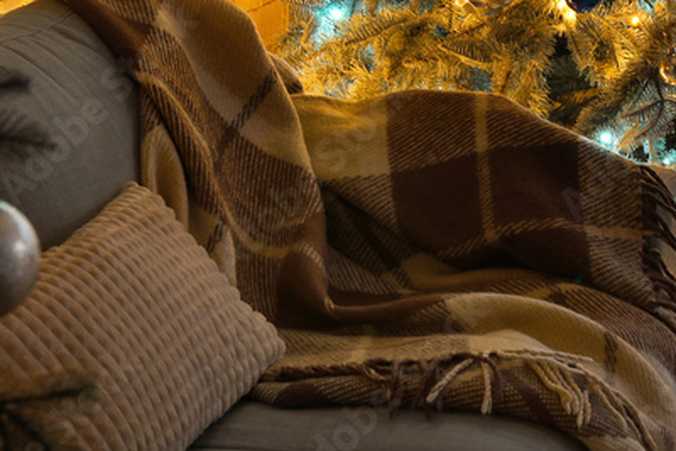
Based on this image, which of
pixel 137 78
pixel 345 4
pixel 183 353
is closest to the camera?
pixel 183 353

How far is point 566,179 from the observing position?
2.38 metres

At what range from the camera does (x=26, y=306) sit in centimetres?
173

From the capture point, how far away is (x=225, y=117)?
2.35 metres

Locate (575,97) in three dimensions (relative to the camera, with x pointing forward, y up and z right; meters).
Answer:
(2.89, 0.23, 0.43)

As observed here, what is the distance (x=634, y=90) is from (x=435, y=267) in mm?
575

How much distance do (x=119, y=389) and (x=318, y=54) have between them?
1344 millimetres

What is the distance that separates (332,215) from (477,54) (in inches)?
20.4

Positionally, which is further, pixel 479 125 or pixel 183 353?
pixel 479 125

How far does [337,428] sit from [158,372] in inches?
9.5

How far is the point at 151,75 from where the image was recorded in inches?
88.6

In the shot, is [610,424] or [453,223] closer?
[610,424]

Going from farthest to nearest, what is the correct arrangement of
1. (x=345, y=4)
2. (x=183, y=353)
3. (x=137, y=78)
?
(x=345, y=4)
(x=137, y=78)
(x=183, y=353)

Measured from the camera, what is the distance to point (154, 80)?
2.25 meters

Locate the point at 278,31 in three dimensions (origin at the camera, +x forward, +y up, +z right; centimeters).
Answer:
(328, 40, -12)

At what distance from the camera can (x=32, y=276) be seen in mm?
1002

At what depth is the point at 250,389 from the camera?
2.07 m

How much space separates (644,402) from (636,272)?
0.30 meters

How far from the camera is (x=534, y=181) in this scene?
2372 millimetres

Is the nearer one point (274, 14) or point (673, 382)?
point (673, 382)

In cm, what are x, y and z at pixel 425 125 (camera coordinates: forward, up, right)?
(245, 15, 13)

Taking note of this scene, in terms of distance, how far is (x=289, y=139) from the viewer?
239cm

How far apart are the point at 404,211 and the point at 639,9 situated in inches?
25.1
